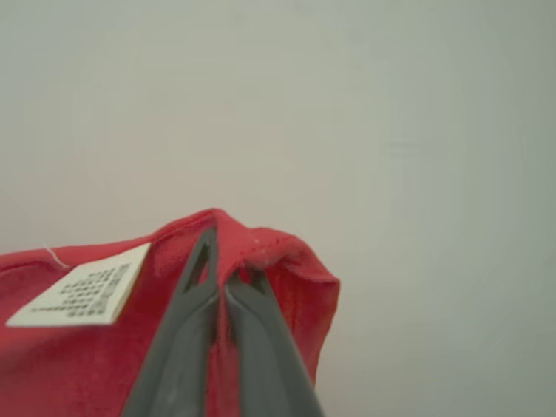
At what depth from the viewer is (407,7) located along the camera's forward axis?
10.77 inches

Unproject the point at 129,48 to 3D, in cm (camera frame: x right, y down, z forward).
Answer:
(-12.1, -13.1, 29.0)

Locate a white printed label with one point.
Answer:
(85, 294)

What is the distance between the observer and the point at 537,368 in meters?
0.254

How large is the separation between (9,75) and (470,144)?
14.60 inches

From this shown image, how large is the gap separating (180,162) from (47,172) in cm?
12.3

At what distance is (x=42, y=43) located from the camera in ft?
0.955

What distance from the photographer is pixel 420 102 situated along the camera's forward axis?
274mm

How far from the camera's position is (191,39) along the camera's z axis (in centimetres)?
28.8

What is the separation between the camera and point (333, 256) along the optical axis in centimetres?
26.8

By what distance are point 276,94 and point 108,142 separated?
0.145 meters

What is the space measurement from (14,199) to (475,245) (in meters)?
0.374

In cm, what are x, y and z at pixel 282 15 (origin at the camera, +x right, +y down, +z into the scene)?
(0.3, -14.6, 28.4)

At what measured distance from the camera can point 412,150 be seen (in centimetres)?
27.0

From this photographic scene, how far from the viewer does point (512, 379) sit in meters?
0.256
